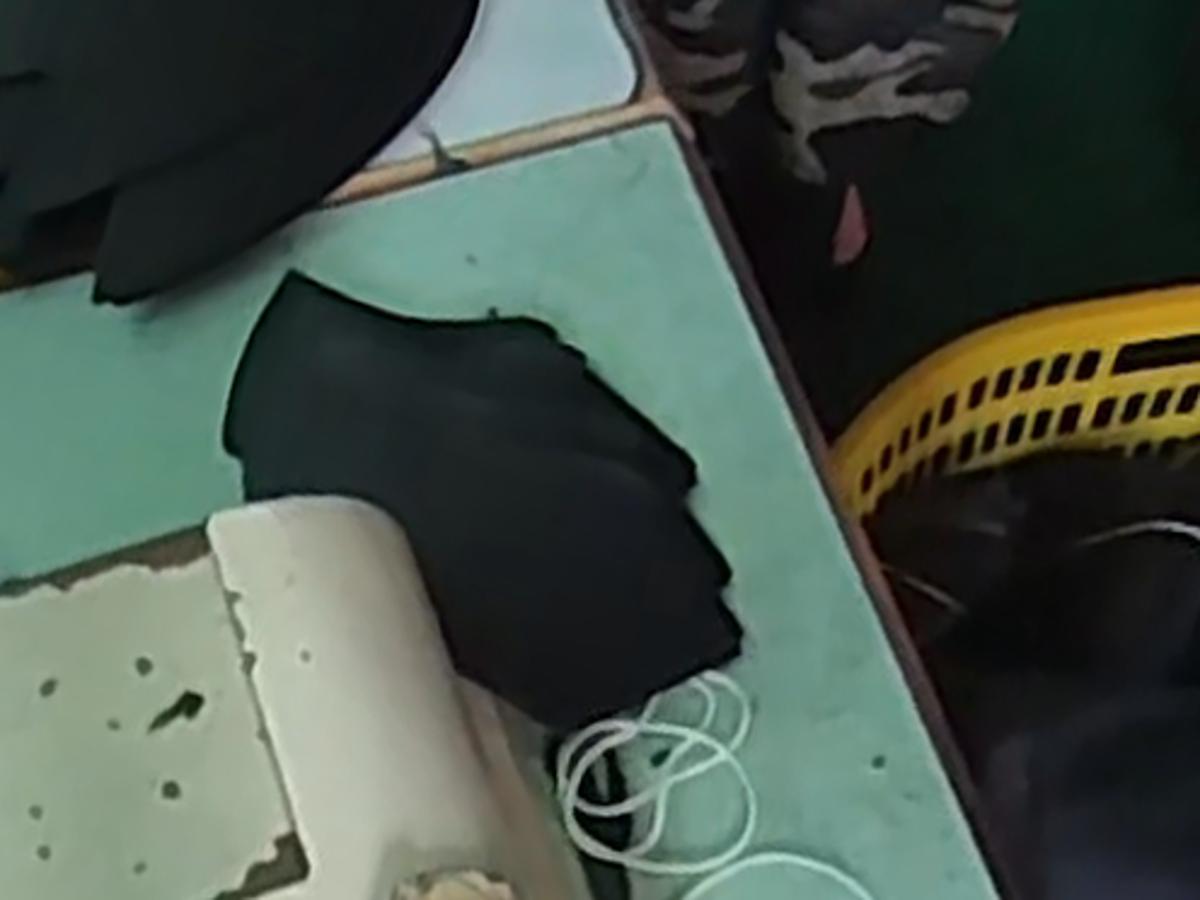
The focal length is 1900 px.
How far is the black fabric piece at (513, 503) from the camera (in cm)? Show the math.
Endpoints: (273, 295), (727, 667)
Physical size ≈ 18.4 cm
Apparent size = sqrt((727 - 273)^2 + (667 - 295)^2) = 587 px
Depth = focal length * physical size / apparent size = 1900 * 18.4 / 587 = 59.6 cm
